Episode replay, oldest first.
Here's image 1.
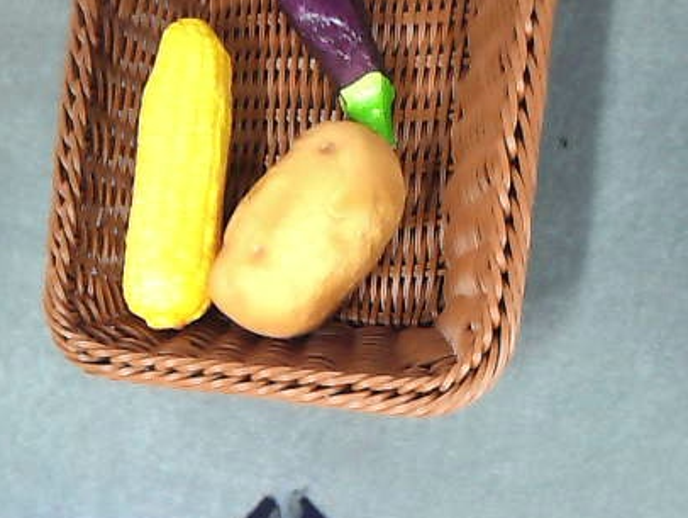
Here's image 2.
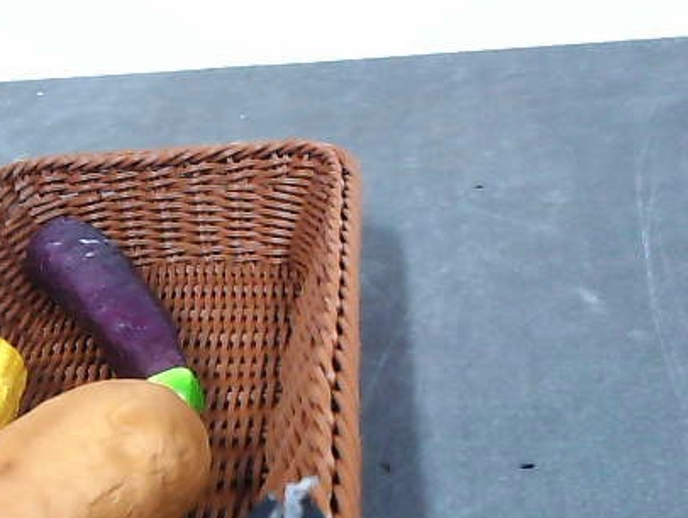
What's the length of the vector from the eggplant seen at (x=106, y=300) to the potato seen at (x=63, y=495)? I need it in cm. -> 12.3 centimeters or so.
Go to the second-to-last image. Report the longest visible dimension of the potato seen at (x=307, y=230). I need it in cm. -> It measures roughly 9.1 centimeters.
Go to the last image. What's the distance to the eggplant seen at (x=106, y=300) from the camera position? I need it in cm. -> Estimated at 31.2 centimeters.
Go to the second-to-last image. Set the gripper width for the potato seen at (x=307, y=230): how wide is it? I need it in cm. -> 5.6 centimeters wide.
